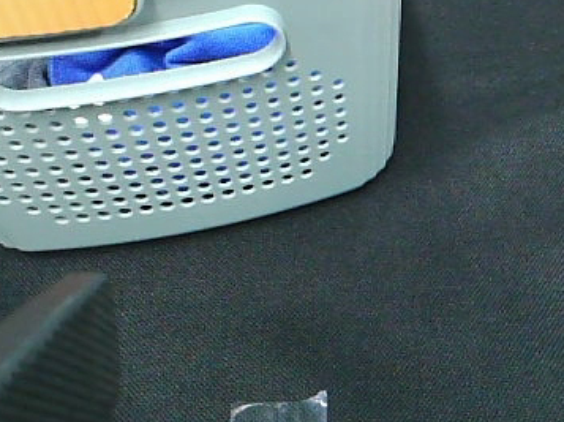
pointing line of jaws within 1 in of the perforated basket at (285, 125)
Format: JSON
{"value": false}

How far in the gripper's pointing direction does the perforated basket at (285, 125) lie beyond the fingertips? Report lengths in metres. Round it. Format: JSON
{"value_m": 0.24}

